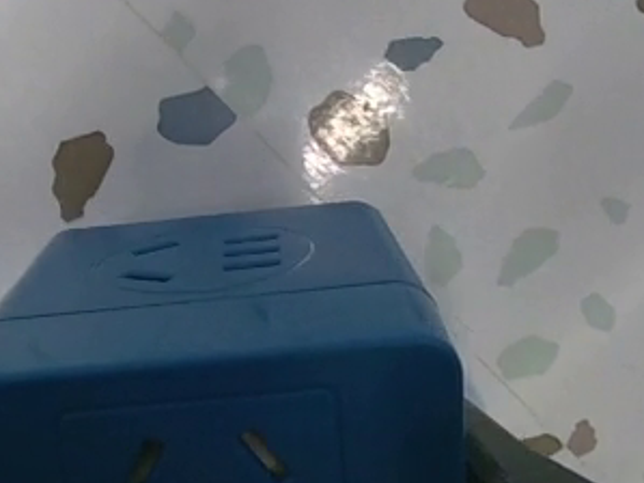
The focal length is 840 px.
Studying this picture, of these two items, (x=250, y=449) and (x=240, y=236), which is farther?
(x=240, y=236)

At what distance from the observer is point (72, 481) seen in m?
0.092

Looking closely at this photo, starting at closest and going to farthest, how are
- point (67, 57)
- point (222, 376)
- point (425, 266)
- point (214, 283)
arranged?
point (222, 376), point (214, 283), point (67, 57), point (425, 266)

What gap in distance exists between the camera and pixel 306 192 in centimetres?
18.0

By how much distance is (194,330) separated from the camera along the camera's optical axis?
96 millimetres

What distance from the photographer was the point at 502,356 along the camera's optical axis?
204mm

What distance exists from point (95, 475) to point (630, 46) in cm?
14.7

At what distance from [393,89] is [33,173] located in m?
0.076

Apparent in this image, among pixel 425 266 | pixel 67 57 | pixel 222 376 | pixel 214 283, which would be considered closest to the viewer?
pixel 222 376

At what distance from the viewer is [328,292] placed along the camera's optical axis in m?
0.104

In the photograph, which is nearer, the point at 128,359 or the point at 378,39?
the point at 128,359

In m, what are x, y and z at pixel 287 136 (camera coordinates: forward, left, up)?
(0.175, 0.007, 0.022)

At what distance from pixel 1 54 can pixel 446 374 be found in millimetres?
112

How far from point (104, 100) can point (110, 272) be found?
0.195 feet

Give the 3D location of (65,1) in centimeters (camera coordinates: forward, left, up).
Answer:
(15.7, 4.9, 4.6)

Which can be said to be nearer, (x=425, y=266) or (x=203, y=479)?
(x=203, y=479)

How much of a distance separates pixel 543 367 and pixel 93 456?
14.1 centimetres

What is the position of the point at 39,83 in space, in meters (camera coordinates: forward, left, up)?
(0.161, 0.055, 0.031)

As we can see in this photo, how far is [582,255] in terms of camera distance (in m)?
0.200

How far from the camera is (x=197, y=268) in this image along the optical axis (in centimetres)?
11.6

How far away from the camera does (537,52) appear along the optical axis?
181 millimetres

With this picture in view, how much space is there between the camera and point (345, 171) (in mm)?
180

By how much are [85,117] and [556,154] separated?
4.03 inches
